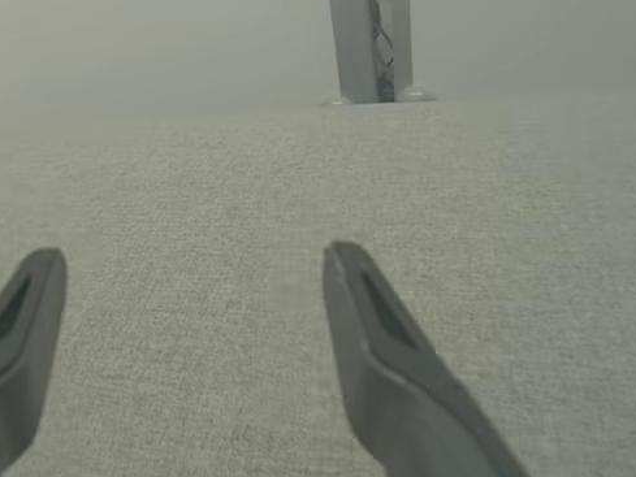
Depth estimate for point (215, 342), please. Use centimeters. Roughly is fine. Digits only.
22
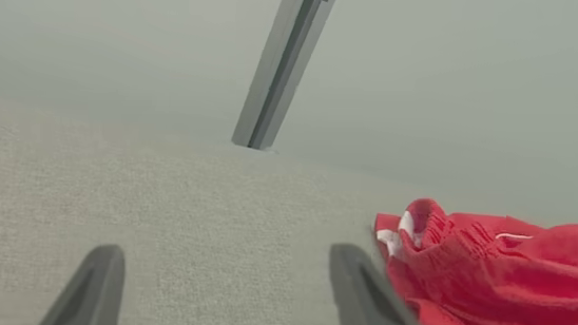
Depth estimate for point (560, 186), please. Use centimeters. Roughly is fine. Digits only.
99
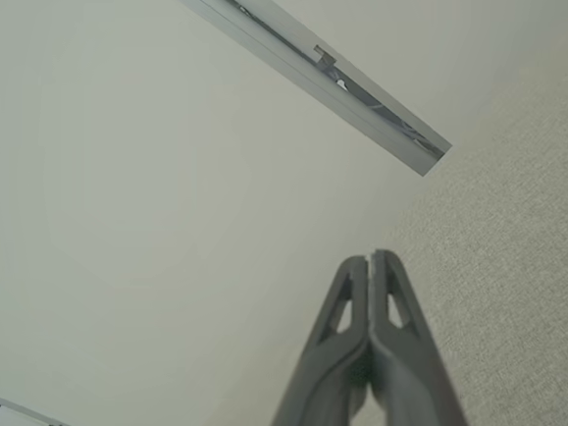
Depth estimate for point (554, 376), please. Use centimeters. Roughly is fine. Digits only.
19
